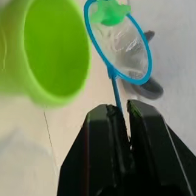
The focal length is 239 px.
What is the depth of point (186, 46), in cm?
64.8
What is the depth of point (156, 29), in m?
0.674
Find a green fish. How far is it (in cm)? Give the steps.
Location: (112, 13)
Endpoints: (96, 3), (121, 21)
Size in the image = √((121 - 96)² + (21 - 3)²) = 31 px
Physical size ≈ 2.5 cm
Distance from the camera = focal length · physical size / size in the image = 239 · 2.5 / 31 = 19.3 cm
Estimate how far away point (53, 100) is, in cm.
22.0
